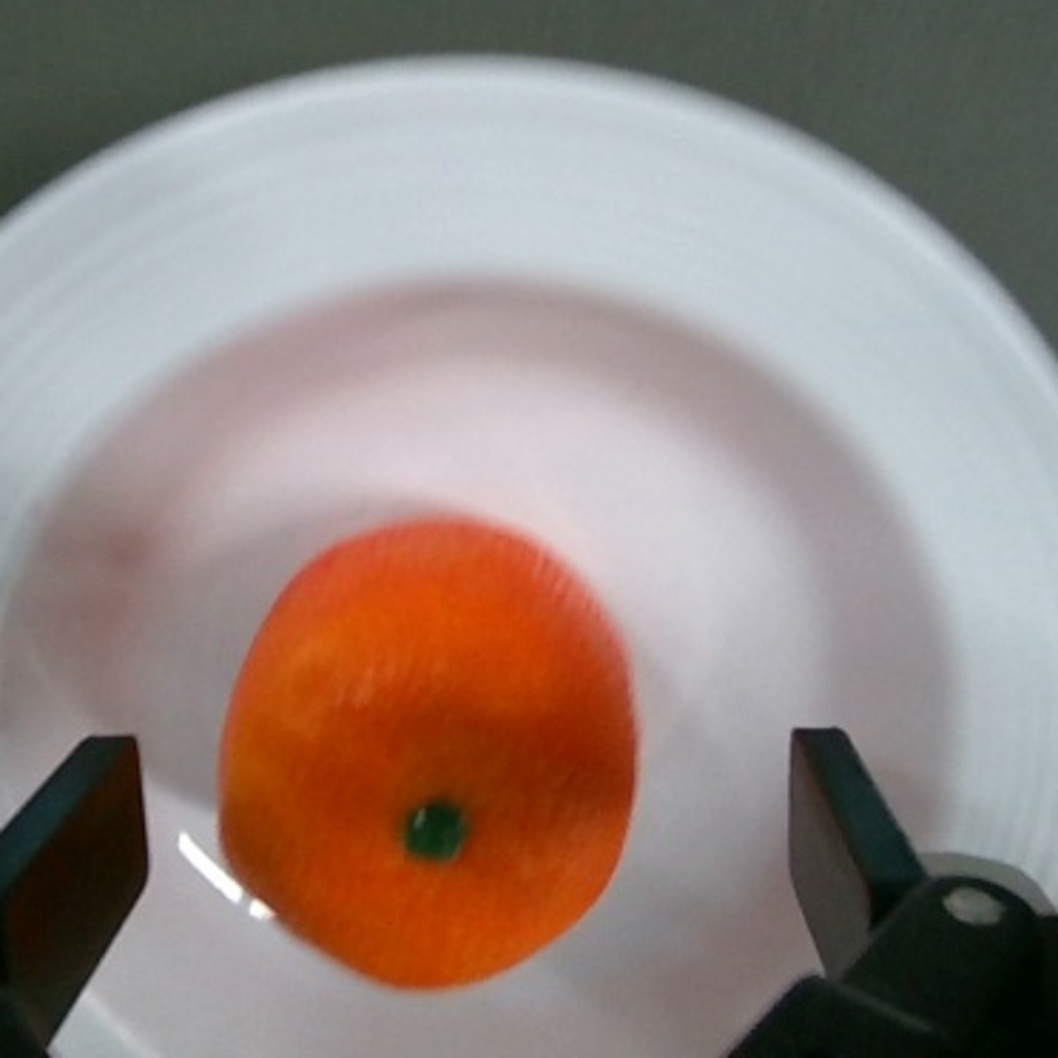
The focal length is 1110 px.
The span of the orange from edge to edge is 61 mm.
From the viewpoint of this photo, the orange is 152 mm away.
